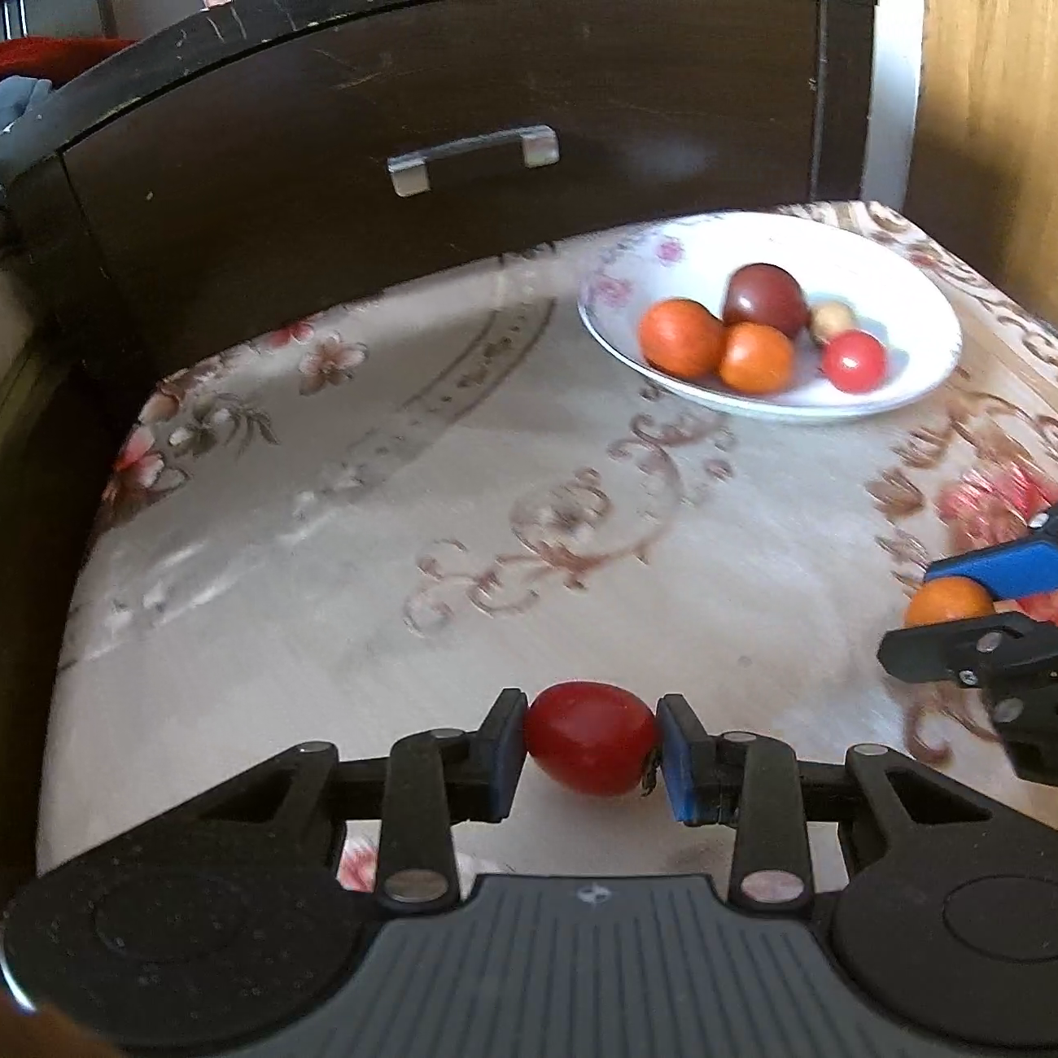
Is it untrue that the orange at 679,336 is not left of the metal handle at 513,148?
no
If I put my fingers on the left side of the metal handle at 513,148, from the camera's view, are they between the metal handle at 513,148 and the orange at 679,336?
no
